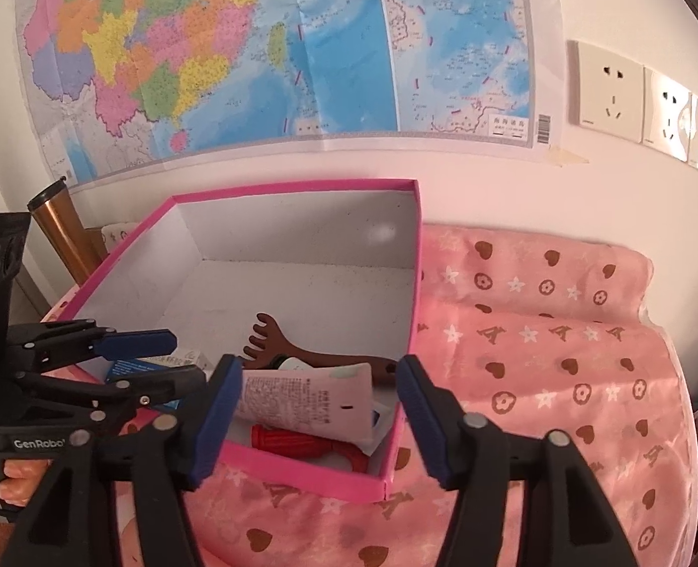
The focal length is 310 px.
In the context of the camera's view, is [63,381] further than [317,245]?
No

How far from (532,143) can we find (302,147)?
0.233m

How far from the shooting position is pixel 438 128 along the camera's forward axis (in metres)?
0.254

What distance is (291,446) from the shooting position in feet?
0.608

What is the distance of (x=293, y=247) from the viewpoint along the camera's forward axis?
1.141 ft

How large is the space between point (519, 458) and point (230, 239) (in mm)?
369

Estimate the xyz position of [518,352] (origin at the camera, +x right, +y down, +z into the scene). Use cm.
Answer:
(15.6, 6.2, 24.8)

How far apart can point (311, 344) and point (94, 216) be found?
1.896 ft

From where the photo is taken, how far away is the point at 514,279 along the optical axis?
296 millimetres

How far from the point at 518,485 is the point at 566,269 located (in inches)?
8.69

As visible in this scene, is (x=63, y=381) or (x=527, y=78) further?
(x=527, y=78)

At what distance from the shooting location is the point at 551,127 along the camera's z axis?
21.5cm

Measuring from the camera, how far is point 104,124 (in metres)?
0.326

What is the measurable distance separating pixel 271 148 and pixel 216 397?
298 millimetres

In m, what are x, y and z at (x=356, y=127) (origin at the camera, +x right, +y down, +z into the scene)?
(0.010, -0.151, 0.274)

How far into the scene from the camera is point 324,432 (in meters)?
0.181

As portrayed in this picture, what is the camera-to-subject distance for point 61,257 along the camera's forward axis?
357 millimetres

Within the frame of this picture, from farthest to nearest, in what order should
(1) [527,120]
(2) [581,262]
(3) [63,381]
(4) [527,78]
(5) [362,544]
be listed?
(2) [581,262], (1) [527,120], (4) [527,78], (5) [362,544], (3) [63,381]

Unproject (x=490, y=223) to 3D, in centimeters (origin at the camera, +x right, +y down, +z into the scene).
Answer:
(15.1, -6.2, 30.1)

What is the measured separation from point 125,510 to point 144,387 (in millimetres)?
162

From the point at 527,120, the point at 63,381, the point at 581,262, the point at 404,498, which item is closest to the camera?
the point at 63,381

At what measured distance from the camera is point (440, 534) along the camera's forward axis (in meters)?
0.145

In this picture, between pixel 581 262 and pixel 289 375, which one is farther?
pixel 581 262
